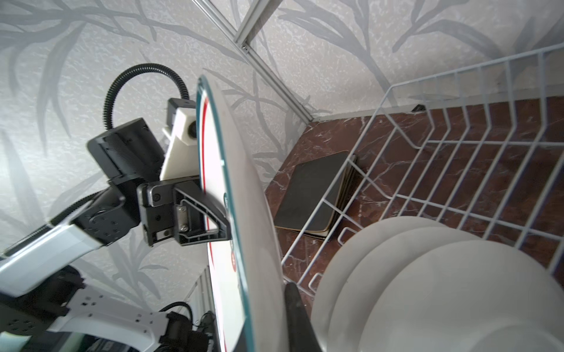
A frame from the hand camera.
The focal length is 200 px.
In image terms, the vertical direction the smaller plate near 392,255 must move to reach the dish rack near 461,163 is up.
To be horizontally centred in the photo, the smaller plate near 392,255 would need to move left.
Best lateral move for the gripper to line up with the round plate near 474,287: right.
